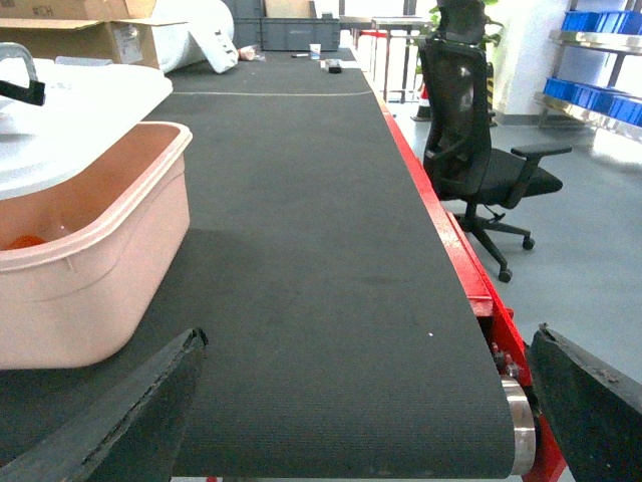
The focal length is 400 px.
Relative to the hand, does the box at x=76, y=291 fall on the left or right?
=> Left
Tell me the distance from the viewpoint to the box at x=76, y=291. Report lengths in cm.
=> Approx. 31 cm
